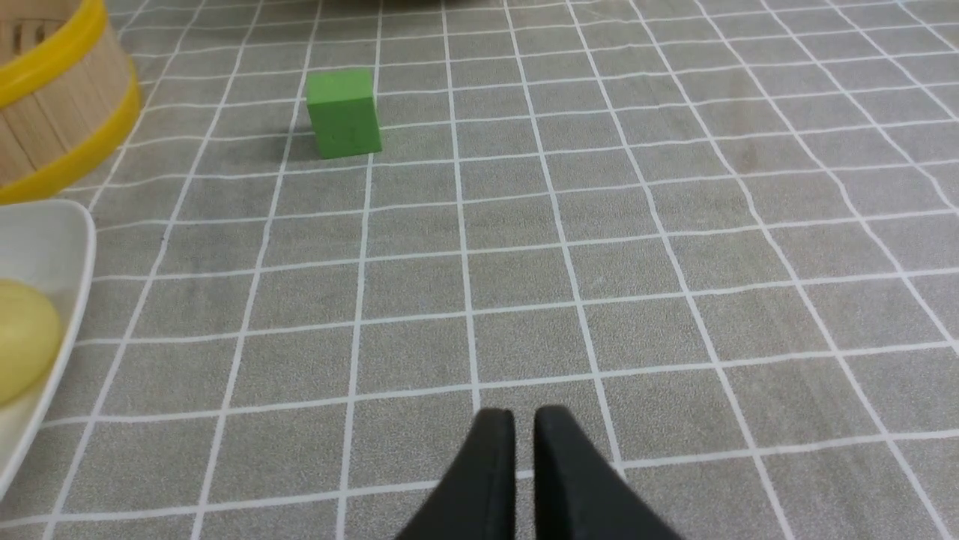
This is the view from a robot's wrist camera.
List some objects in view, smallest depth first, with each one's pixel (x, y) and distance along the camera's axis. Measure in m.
yellow round food: [31, 328]; 0.254 m
white plate: [49, 246]; 0.310 m
wooden basket: [69, 91]; 0.360 m
green cube: [341, 106]; 0.368 m

